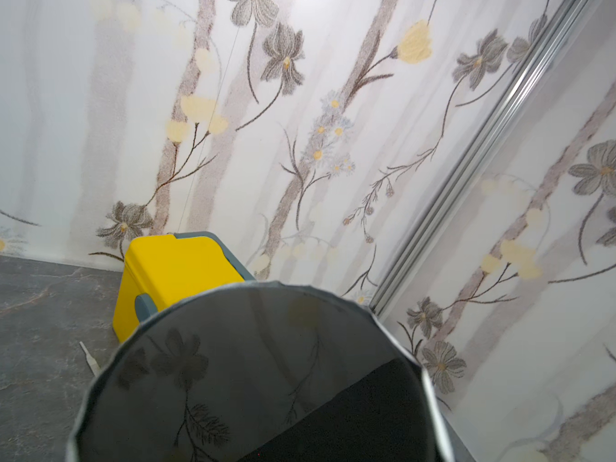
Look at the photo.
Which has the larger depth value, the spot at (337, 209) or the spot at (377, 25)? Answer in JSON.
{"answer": "spot at (337, 209)"}

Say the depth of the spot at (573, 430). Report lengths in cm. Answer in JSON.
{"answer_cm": 60.5}

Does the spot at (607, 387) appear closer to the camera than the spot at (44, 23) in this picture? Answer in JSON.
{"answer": false}

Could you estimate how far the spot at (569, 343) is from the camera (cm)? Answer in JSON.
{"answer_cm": 62.6}

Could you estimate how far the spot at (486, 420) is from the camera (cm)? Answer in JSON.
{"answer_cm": 70.4}

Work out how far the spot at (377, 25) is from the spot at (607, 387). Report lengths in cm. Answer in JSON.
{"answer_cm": 69.1}

